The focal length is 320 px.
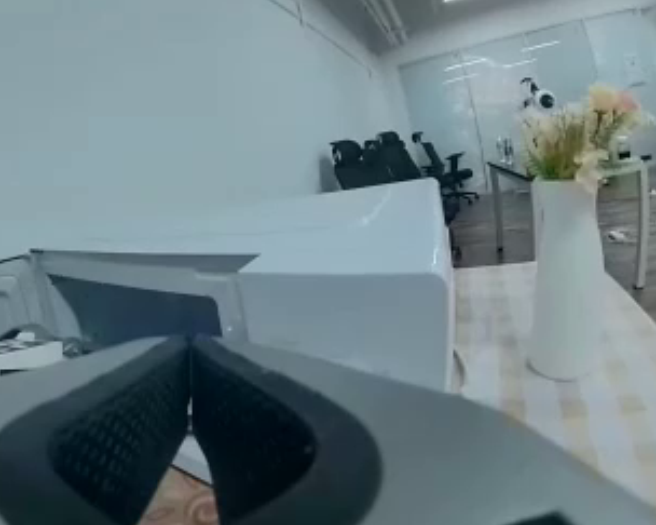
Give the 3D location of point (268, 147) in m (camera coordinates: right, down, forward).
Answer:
(-0.273, -0.565, 1.556)

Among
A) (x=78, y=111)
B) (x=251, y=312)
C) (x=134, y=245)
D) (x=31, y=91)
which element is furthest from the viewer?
(x=78, y=111)

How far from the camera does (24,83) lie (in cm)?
45.1

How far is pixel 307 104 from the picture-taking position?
6.744 ft

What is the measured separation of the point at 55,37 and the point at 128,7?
340 mm

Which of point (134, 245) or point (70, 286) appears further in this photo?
point (70, 286)

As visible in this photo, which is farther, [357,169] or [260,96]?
[357,169]

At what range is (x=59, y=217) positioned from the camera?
0.594 m

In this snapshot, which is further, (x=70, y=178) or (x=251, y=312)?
(x=70, y=178)

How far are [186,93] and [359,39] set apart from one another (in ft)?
12.252

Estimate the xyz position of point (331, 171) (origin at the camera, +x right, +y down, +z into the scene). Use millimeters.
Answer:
(44, -652, 2405)

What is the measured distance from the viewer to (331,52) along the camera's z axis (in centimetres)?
265.4

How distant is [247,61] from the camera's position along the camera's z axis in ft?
4.527

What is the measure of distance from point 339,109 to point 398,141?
6.073 feet

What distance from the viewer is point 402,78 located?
506.2 centimetres

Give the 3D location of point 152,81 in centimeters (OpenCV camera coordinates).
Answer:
(-54.1, -58.7, 83.8)

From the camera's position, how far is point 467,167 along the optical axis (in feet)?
17.637

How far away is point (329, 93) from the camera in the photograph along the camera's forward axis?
8.128 ft

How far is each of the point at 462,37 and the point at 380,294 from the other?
5.886 meters

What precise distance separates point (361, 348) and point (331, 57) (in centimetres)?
309.0

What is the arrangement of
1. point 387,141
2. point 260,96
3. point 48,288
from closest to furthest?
point 48,288 → point 260,96 → point 387,141

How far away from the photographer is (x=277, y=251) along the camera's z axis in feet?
0.628

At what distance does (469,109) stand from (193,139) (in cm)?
512.2
